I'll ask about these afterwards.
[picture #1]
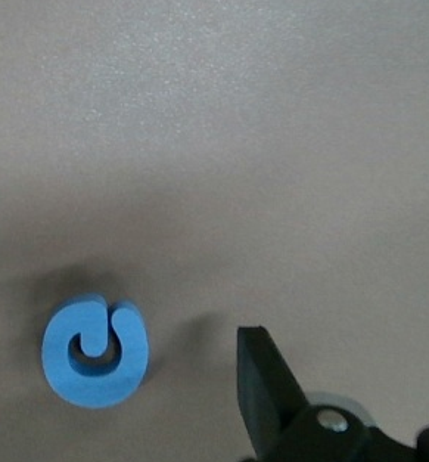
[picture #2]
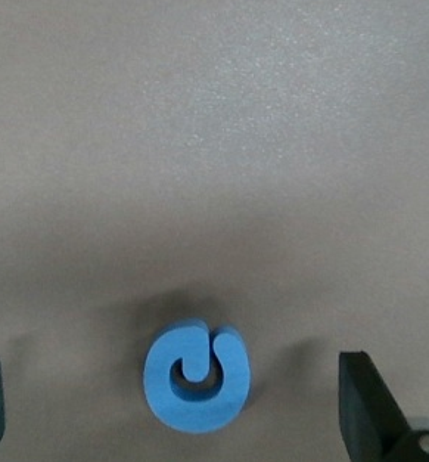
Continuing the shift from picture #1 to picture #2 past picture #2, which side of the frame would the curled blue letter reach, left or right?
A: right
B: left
A
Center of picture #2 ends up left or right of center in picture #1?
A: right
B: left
B
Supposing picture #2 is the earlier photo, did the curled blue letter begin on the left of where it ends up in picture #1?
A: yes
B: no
B
